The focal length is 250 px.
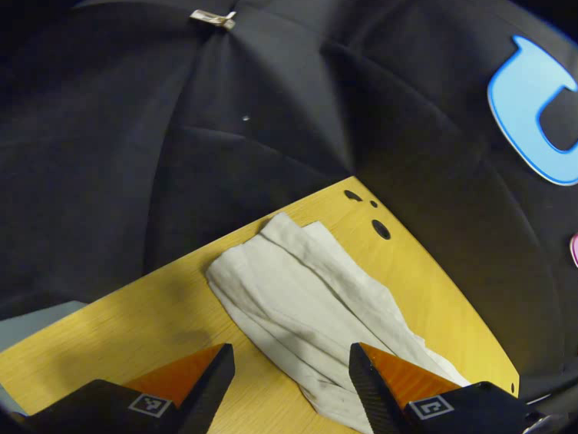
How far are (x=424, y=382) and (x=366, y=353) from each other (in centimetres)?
4.4

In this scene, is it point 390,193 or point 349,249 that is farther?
point 390,193

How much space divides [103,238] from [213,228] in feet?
0.93

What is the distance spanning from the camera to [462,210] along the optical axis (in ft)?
1.45

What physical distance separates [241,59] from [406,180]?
1.525 ft

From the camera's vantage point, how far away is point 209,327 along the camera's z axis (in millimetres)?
162

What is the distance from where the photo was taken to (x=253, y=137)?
0.51 metres

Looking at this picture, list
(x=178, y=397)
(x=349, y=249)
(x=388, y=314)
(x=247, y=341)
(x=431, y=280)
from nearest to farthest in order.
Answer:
(x=178, y=397) → (x=247, y=341) → (x=388, y=314) → (x=349, y=249) → (x=431, y=280)

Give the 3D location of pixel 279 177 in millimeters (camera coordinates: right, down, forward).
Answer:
(-23, -111, 593)

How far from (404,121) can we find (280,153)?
0.29 m

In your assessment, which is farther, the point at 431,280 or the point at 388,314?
the point at 431,280

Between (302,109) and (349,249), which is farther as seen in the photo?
(302,109)

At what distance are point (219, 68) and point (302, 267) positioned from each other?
1.430 ft

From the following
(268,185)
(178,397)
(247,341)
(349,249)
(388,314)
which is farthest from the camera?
(268,185)

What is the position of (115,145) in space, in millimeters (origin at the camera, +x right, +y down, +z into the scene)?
(-319, -158, 355)

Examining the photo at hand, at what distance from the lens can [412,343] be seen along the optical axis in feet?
0.81

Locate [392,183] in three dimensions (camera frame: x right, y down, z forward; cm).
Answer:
(24.8, -9.4, 55.2)

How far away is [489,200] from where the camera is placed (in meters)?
0.38

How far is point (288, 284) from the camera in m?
0.23

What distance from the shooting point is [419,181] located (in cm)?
49.5

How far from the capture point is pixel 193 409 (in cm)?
5.9

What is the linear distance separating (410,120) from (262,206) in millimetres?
425

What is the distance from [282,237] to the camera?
27.3 centimetres
